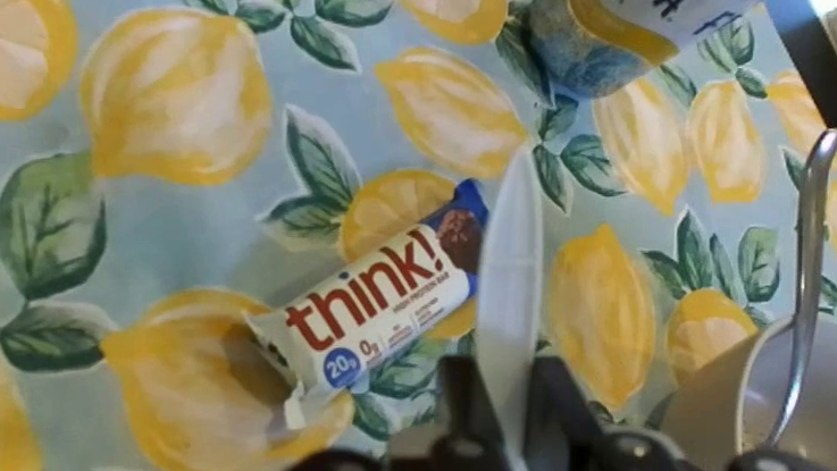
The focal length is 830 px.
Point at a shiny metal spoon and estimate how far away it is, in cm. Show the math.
Location: (823, 151)
Endpoints: (784, 431), (825, 130)
Span in pixels = √((825 - 784)² + (431 - 130)²) = 304 px
True span ≈ 12.9 cm
Distance = focal length · true span / span in pixels = 830 · 12.9 / 304 = 35.2 cm
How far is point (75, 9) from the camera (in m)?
0.297
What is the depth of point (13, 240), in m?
0.261
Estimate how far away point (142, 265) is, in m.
0.279
